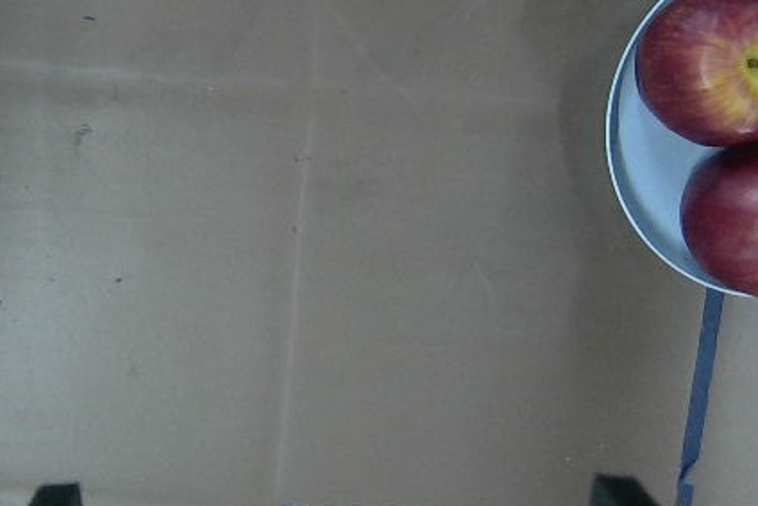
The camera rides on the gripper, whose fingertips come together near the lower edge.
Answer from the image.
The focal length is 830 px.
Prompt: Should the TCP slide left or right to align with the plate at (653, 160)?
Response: For alignment with the plate at (653, 160), the direction of travel is right.

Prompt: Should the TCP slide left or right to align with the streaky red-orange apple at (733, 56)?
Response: For alignment with the streaky red-orange apple at (733, 56), the direction of travel is right.

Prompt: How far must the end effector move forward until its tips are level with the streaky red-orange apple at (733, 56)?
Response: In the gripper's forward direction, the gap from the tips to the streaky red-orange apple at (733, 56) measures 0.221 metres.

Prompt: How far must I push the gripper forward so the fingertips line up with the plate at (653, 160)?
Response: The remaining forward travel before the fingers are even with the plate at (653, 160) is 0.284 metres.

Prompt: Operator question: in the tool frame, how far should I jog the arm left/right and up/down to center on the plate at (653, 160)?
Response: To center the plate at (653, 160) on the tool axis, the gripper moves 0.187 metres right and 0.051 metres up.

